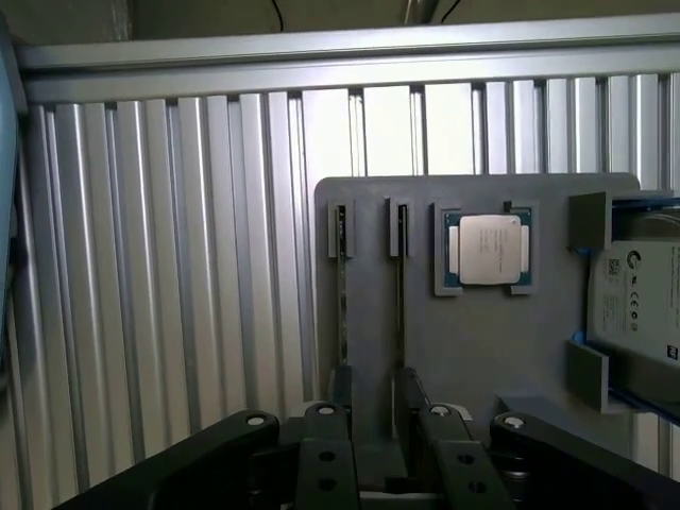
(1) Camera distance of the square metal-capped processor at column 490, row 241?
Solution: Approximately 25.2 cm.
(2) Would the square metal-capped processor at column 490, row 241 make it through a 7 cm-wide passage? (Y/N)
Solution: Y.
